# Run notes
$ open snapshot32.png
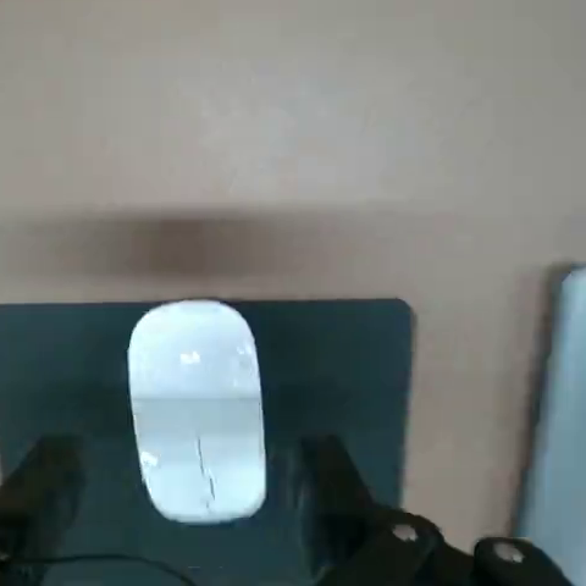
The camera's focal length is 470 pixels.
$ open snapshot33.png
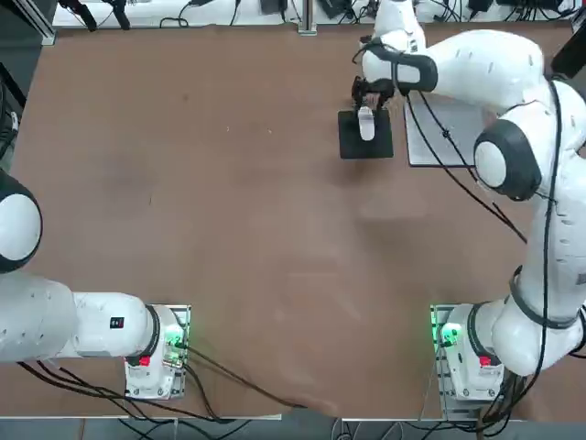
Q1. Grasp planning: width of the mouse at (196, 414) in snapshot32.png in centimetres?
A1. 5.7cm

